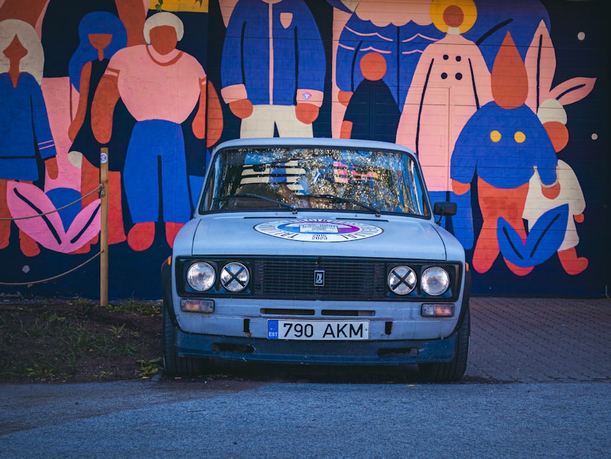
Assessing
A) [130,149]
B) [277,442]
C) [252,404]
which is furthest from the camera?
[130,149]

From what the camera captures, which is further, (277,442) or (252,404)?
(252,404)

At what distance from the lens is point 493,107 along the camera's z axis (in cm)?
1127

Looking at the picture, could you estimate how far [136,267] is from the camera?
10385 millimetres

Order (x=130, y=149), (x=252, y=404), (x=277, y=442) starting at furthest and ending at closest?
(x=130, y=149), (x=252, y=404), (x=277, y=442)

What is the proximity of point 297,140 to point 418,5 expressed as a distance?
5456 mm

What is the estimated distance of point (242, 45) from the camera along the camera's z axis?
1101cm

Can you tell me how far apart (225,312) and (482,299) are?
6482 mm

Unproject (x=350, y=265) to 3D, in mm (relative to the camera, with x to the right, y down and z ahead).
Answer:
(292, 230, 5195)

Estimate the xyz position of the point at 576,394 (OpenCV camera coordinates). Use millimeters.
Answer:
(1722, 1046, 5104)

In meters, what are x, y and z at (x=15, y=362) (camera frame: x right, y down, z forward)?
(-2.15, 0.98, 6.03)

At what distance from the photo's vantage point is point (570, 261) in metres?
11.2

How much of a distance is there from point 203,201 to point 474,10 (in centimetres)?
657

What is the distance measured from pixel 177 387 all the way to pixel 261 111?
20.7 feet

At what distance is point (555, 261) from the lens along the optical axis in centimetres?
1121

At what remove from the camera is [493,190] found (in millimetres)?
11212

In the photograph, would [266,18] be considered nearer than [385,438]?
No

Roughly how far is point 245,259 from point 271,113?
6085 millimetres

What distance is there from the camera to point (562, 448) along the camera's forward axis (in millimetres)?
3789

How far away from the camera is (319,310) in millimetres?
5167

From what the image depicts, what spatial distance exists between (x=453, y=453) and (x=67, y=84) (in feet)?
27.1

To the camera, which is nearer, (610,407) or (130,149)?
(610,407)

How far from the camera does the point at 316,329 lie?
5.13 m
